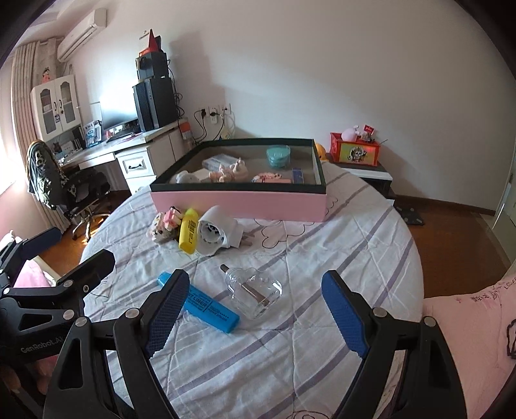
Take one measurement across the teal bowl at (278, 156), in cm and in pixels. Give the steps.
Physical size ≈ 5.0 cm
Opposite edges: (266, 157), (290, 157)
Size in pixels = 290 - 266 = 24 px
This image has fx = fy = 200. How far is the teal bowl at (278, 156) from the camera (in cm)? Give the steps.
Distance from the camera = focal length × physical size / size in pixels = 200 × 5.0 / 24 = 41.7 cm
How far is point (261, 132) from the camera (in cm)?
137.8
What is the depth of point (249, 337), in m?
0.157
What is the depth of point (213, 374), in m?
0.128
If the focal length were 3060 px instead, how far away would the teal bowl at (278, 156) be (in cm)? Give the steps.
Distance from the camera = focal length × physical size / size in pixels = 3060 × 5.0 / 24 = 637.5 cm
